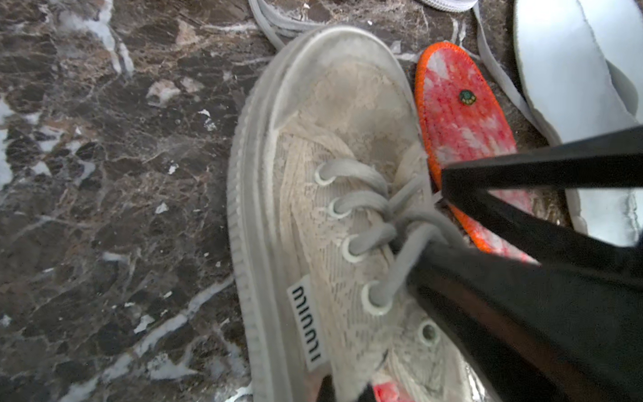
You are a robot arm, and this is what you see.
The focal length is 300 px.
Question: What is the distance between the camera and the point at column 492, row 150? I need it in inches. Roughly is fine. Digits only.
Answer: 8

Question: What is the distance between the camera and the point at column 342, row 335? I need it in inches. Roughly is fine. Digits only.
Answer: 3

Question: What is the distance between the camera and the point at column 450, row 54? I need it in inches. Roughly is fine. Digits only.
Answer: 9

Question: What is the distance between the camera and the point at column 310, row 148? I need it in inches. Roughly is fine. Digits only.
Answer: 5

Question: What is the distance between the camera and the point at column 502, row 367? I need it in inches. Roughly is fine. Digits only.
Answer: 3

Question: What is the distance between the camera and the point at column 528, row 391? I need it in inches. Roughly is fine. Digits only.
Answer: 3

